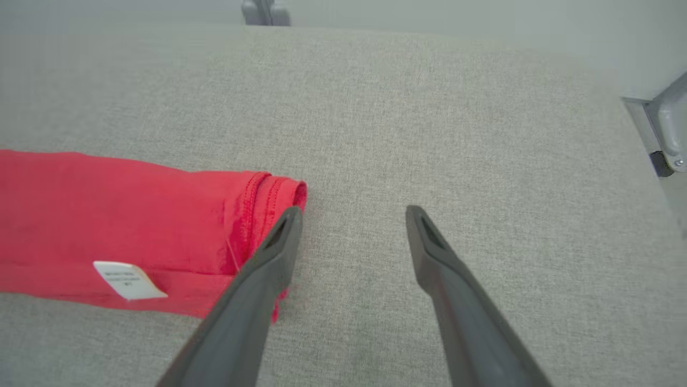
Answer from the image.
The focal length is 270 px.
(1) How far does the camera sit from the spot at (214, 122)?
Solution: 0.240 m
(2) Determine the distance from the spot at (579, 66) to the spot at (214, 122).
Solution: 0.404 m
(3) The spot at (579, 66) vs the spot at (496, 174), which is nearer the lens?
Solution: The spot at (496, 174)
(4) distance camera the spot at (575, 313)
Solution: 0.169 m
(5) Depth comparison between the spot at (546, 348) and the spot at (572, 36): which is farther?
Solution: The spot at (572, 36)
